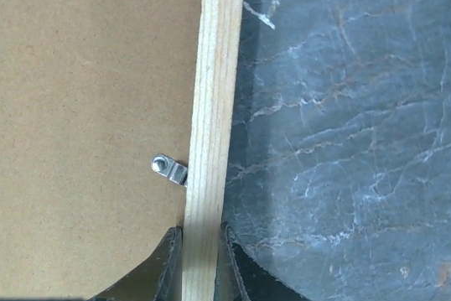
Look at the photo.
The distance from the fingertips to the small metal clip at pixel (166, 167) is 0.03 m.
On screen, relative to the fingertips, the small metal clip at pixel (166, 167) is higher.
